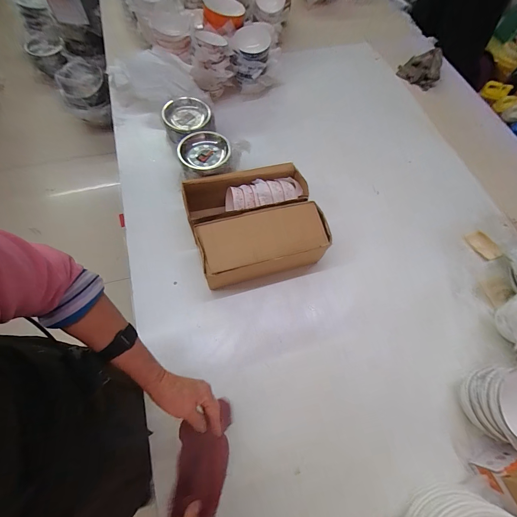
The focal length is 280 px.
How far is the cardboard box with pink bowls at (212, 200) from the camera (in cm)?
83.4
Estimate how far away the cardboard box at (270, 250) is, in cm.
77.8
